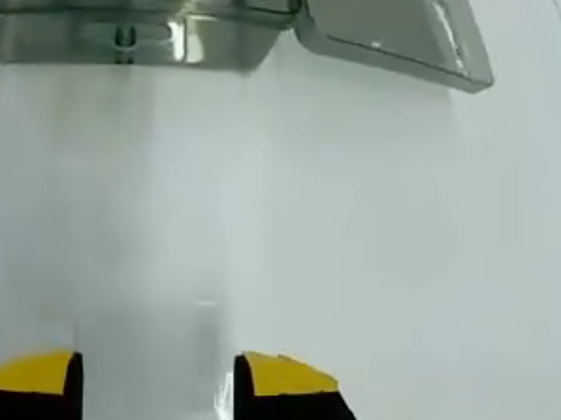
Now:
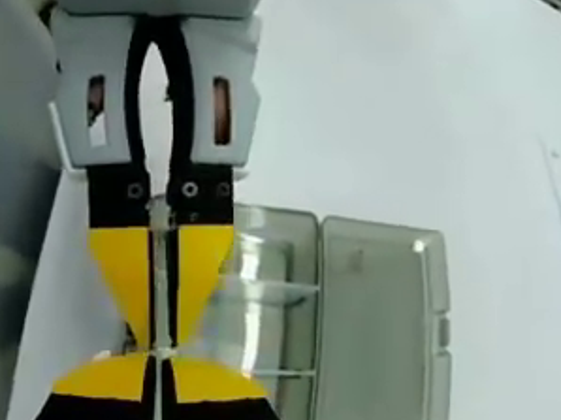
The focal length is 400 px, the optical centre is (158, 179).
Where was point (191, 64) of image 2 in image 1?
out of view
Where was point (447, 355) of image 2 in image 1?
out of view
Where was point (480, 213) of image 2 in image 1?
out of view
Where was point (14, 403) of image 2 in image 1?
out of view
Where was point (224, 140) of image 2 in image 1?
out of view
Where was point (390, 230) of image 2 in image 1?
out of view
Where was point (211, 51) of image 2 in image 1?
out of view
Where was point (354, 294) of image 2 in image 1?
out of view
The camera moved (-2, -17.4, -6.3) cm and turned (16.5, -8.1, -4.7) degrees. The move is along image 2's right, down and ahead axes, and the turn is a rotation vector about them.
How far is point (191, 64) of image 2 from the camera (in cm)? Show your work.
Same point in image 1: out of view, so can't triangulate
Depth by eye ≈ 14.7 cm
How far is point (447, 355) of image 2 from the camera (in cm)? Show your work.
Same point in image 1: out of view, so can't triangulate
Depth by eye ≈ 21.7 cm
